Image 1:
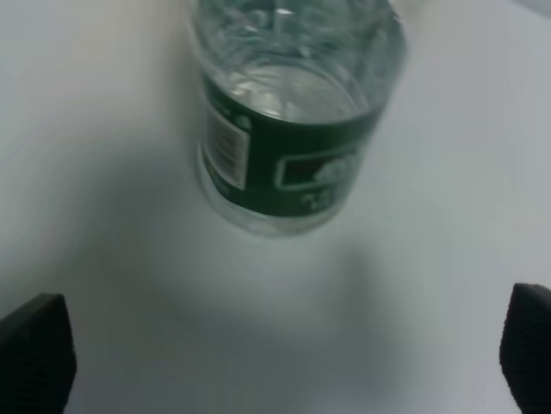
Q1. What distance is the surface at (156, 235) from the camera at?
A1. roughly 0.219 metres

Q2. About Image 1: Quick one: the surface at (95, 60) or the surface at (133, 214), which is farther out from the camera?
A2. the surface at (95, 60)

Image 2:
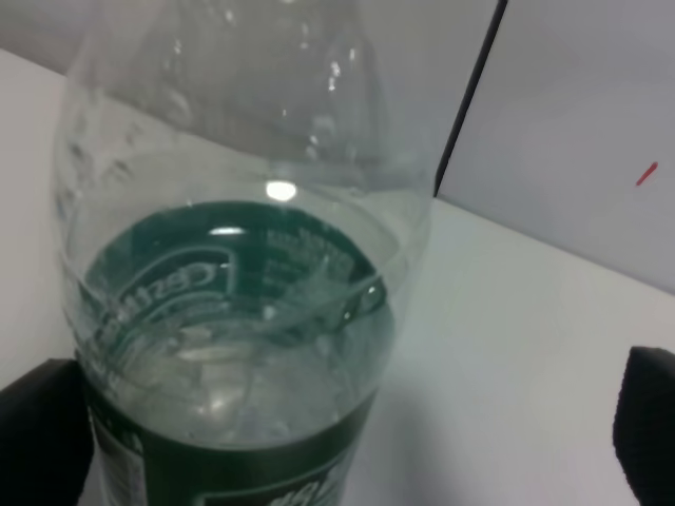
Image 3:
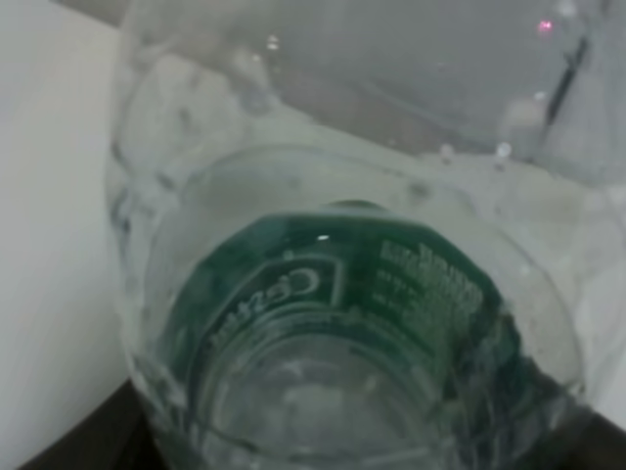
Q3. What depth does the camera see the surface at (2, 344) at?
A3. roughly 0.176 metres

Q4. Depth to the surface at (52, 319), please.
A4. roughly 0.184 metres

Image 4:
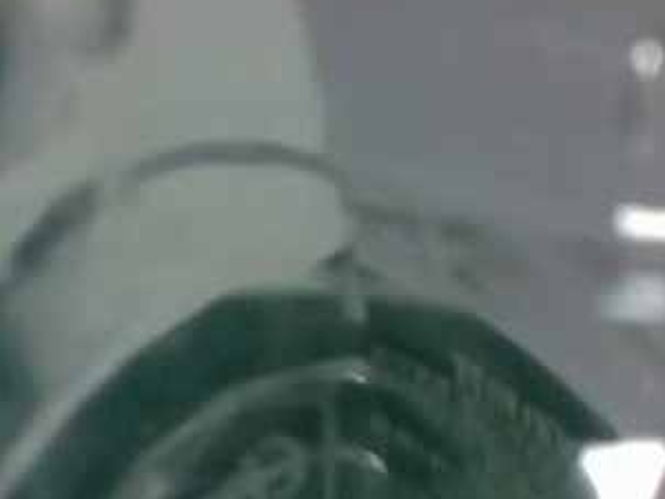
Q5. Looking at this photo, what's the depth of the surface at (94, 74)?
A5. roughly 0.286 metres

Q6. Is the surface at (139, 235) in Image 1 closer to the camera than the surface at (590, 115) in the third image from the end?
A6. yes

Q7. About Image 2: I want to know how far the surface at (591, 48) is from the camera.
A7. roughly 0.271 metres

